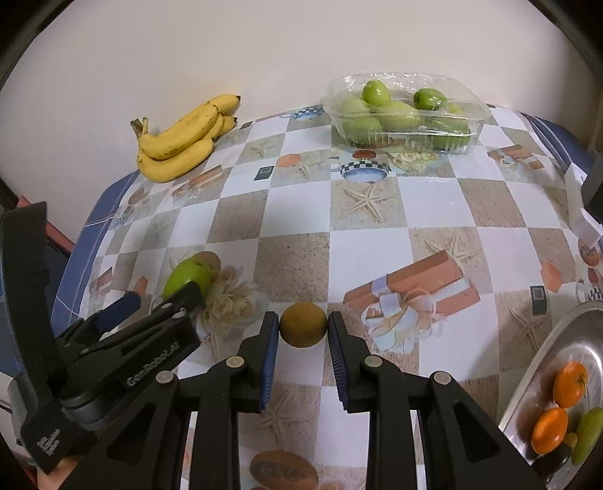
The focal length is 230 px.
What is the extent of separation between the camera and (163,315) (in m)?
0.118

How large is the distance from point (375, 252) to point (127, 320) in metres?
0.292

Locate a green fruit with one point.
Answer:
(588, 432)

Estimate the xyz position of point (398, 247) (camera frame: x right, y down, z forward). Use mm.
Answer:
(78, -9, 171)

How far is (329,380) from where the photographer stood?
0.142 meters

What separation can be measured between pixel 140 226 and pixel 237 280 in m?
0.233

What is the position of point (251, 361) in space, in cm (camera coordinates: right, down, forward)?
(-1.9, 3.9, 8.1)

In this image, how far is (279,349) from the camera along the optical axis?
0.162m

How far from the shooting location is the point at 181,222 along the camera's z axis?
0.266 meters

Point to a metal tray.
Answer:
(545,361)

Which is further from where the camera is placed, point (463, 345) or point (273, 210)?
point (273, 210)

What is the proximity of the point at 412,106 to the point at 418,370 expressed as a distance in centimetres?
31.4

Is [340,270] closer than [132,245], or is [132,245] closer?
[340,270]

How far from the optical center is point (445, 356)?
125 millimetres

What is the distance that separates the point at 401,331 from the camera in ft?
0.469

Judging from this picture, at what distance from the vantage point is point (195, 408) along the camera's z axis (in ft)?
0.209

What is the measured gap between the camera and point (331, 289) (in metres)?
0.173

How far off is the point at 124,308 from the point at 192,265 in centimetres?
8.1

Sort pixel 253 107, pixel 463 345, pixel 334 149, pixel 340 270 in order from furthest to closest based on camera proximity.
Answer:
pixel 253 107 > pixel 334 149 > pixel 340 270 > pixel 463 345

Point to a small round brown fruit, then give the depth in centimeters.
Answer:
(304, 324), 11.6 centimeters
